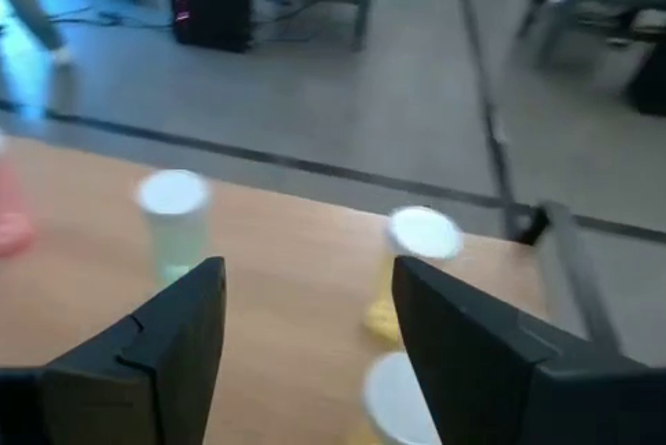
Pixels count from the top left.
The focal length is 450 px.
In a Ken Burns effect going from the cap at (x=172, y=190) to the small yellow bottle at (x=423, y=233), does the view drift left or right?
Right

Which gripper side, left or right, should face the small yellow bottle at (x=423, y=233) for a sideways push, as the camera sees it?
Right

